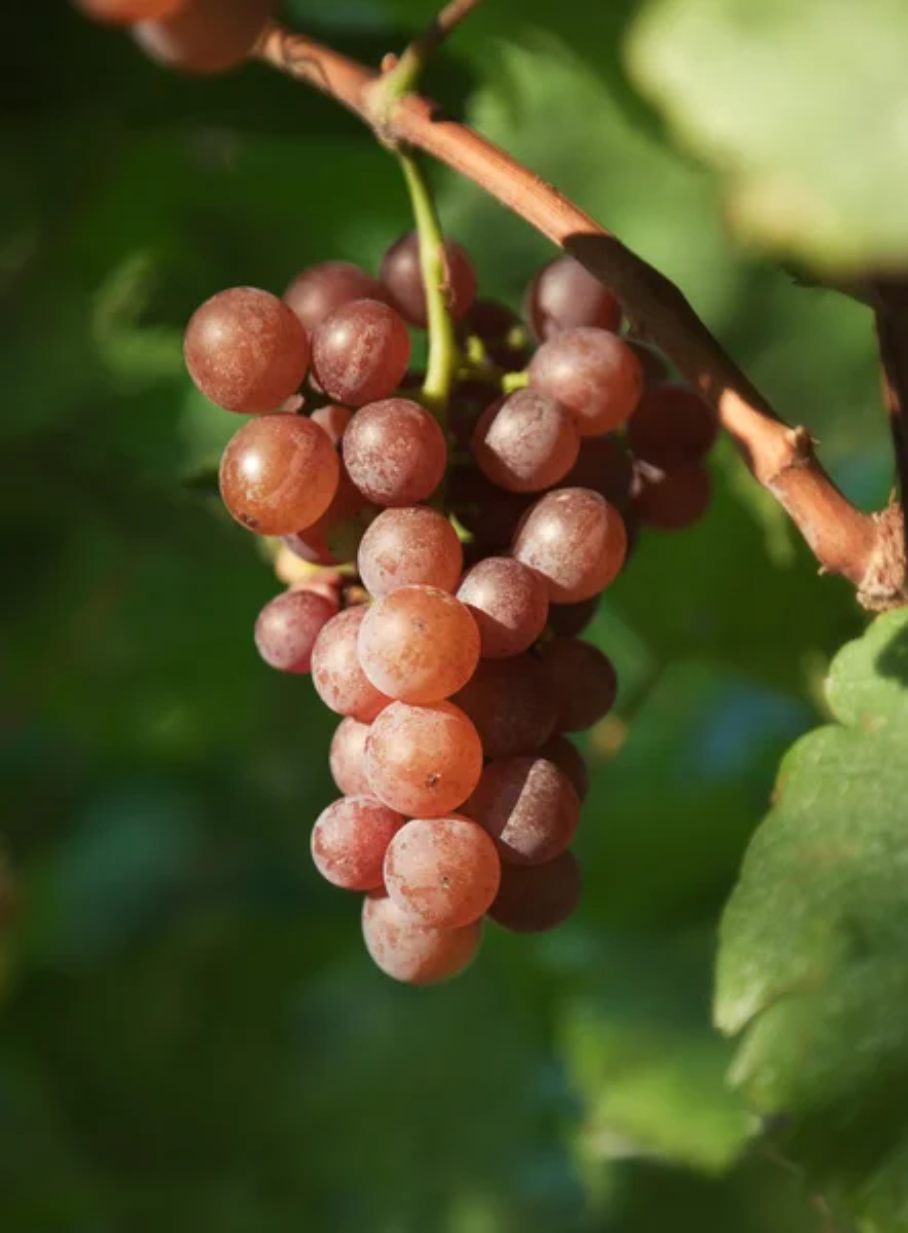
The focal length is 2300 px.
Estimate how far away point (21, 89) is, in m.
0.404
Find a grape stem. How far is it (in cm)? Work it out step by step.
Pixel: (434, 290)
Endpoints: (407, 148), (444, 426)
Size in the image = √((444 - 407)² + (426 - 148)²) = 280 px
Real size ≈ 3.8 cm
Depth = focal length × real size / size in the image = 2300 × 3.8 / 280 = 31.2 cm
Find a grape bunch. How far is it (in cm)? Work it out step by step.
Pixel: (444, 566)
Endpoints: (413, 233), (463, 966)
Size in the image = √((463 - 413)² + (966 - 233)²) = 735 px
Real size ≈ 9.7 cm
Depth = focal length × real size / size in the image = 2300 × 9.7 / 735 = 30.4 cm
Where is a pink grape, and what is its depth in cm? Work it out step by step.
Pixel: (415, 944)
Endpoints: (362, 925), (469, 962)
Size in the image = √((469 - 362)² + (962 - 925)²) = 113 px
Real size ≈ 1.5 cm
Depth = focal length × real size / size in the image = 2300 × 1.5 / 113 = 30.5 cm
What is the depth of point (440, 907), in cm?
29.0
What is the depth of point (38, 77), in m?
0.405
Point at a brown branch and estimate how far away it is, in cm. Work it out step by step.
Pixel: (635, 296)
Endpoints: (272, 31), (900, 580)
Size in the image = √((900 - 272)² + (580 - 31)²) = 834 px
Real size ≈ 10.7 cm
Depth = focal length × real size / size in the image = 2300 × 10.7 / 834 = 29.5 cm
